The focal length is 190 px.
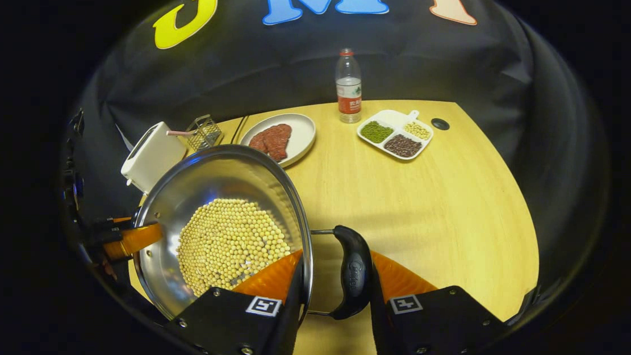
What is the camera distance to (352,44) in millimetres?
360

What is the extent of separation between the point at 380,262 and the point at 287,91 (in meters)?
0.574

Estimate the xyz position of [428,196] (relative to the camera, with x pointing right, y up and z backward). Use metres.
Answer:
(0.202, -0.040, -0.281)

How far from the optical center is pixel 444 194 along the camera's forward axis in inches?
10.75

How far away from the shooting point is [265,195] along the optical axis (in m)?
0.201

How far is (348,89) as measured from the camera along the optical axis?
37.4cm

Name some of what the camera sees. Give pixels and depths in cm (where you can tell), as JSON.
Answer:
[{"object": "wooden table", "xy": [433, 207], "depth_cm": 26.5}, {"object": "pot", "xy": [223, 176], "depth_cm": 21.7}, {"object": "water bottle", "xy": [349, 86]}]

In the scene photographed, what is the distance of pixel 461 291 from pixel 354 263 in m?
0.072

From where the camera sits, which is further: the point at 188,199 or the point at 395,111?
the point at 395,111

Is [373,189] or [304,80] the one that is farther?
[304,80]

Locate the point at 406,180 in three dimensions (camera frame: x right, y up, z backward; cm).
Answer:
(17.2, -0.7, -31.5)

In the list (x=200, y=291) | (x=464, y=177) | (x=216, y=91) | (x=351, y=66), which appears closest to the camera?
(x=200, y=291)

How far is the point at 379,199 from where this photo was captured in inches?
12.07

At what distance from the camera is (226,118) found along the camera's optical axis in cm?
59.5

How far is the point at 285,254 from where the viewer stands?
170 mm

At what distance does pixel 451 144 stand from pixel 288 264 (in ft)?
1.451

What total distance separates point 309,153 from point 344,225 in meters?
0.209

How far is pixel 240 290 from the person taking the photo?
2.99 inches
